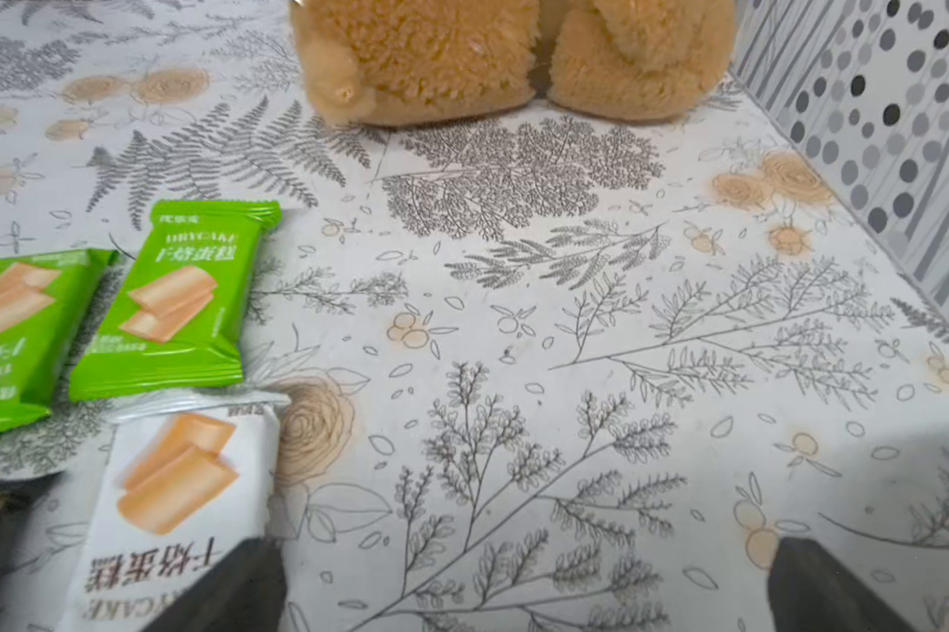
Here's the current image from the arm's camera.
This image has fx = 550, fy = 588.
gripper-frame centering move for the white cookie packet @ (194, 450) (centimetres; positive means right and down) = -10.0, 3.3
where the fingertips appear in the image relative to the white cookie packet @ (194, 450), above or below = below
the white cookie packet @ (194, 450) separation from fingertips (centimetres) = 12.0
